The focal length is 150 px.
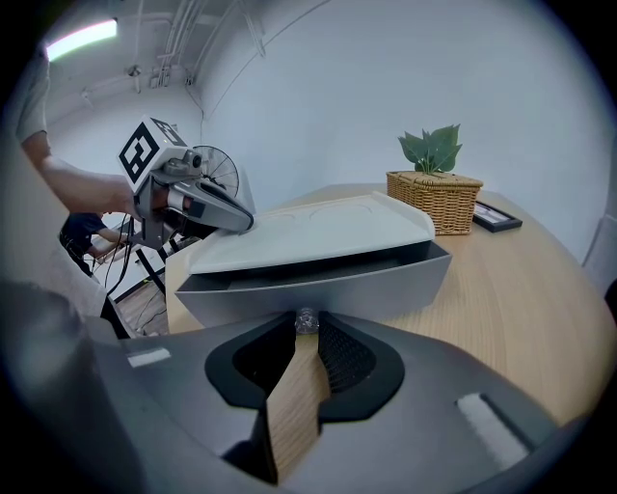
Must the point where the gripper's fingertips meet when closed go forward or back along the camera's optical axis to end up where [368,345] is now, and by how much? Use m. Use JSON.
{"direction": "back", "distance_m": 0.049}

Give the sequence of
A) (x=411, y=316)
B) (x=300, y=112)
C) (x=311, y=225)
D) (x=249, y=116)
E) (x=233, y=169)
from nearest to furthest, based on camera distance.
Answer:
(x=411, y=316)
(x=311, y=225)
(x=300, y=112)
(x=249, y=116)
(x=233, y=169)

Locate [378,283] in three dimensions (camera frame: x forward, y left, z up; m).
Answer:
(0.104, -0.053, -0.032)

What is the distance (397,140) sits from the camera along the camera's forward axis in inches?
24.23

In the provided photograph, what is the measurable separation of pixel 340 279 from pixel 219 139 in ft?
7.968

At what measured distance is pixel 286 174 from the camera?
3.875 ft

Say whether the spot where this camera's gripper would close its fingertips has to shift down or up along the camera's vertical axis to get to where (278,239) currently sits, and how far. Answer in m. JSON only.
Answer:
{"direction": "up", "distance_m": 0.056}

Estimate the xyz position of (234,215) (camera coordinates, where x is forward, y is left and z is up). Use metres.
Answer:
(0.160, 0.089, 0.031)

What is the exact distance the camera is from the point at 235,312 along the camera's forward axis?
113 mm

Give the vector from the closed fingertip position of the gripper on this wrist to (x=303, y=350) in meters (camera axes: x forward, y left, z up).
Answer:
(0.001, -0.001, -0.040)

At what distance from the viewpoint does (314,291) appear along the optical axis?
106mm

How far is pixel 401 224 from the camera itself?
128 mm

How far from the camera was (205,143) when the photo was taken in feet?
6.029

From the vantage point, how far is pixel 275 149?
3.707ft

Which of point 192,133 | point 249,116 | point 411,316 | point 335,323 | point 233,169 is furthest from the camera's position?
point 192,133

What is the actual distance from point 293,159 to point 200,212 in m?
1.126

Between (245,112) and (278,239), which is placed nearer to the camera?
(278,239)

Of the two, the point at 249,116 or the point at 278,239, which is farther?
the point at 249,116

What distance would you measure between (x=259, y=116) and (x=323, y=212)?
1489mm

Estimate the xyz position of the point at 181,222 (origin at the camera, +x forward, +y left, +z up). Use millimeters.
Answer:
(167, 182, 28)

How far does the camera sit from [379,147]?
691 millimetres

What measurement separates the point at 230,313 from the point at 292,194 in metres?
1.237

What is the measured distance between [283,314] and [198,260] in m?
0.112

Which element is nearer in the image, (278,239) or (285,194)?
(278,239)

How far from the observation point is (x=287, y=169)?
3.785 ft

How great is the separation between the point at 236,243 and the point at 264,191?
1.464 meters

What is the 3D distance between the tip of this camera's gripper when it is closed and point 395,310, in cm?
8.7
